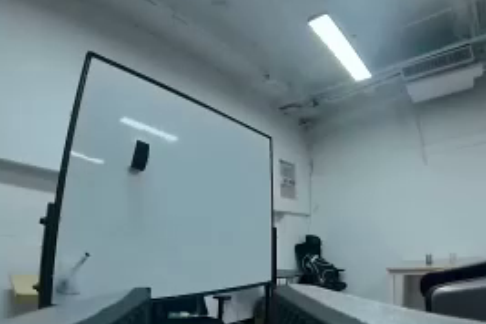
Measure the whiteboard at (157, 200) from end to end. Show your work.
Actual span ≈ 89.2 cm
Edges: (155, 296), (160, 83)
Span in pixels = √((160 - 155)² + (296 - 83)²) = 213 px
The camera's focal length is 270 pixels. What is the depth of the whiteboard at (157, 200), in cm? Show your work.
Distance = focal length × actual span / span in pixels = 270 × 89.2 / 213 = 113.1 cm
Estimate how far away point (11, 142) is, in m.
1.757
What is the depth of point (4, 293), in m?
1.564
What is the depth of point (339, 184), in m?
4.135
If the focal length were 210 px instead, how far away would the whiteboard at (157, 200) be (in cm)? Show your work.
Distance = focal length × actual span / span in pixels = 210 × 89.2 / 213 = 87.9 cm
